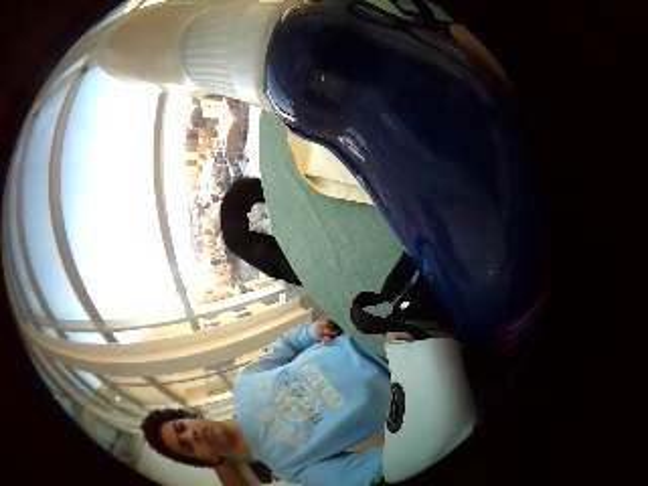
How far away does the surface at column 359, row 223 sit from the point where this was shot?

24.9 centimetres.

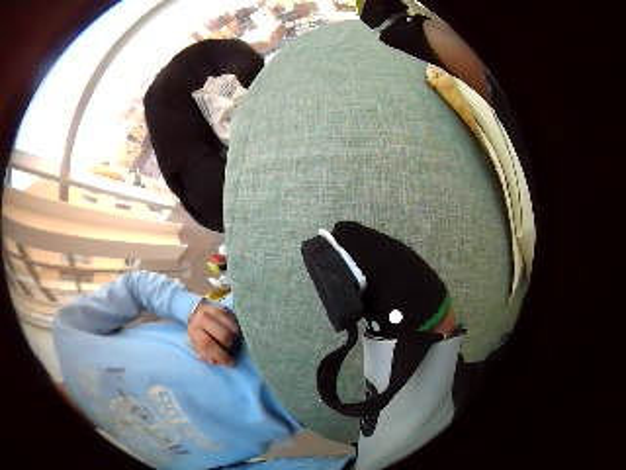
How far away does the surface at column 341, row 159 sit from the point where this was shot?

10.9 centimetres.

